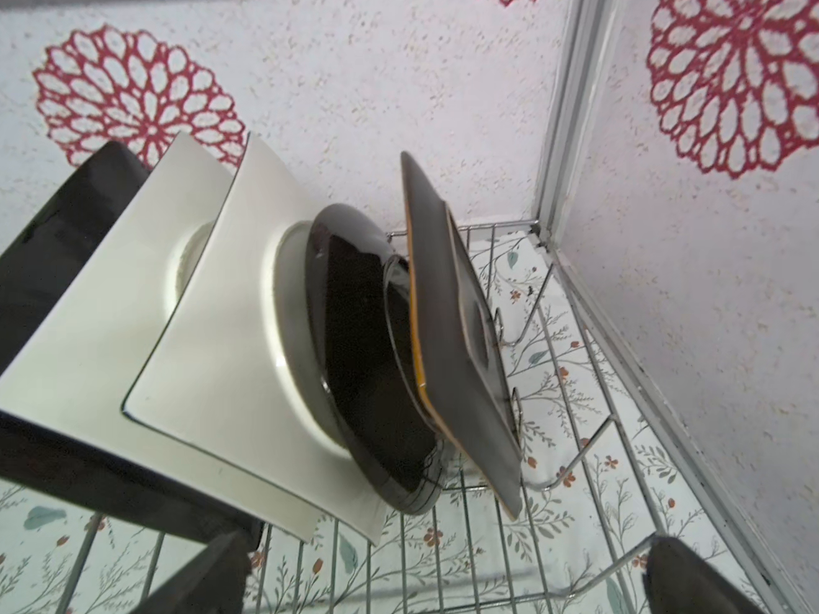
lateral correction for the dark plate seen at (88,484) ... Left.
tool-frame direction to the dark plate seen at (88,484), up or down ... Down.
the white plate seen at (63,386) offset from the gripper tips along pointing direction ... 0.09 meters.
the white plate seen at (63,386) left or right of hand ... Left.
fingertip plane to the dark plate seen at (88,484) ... 0.09 meters.
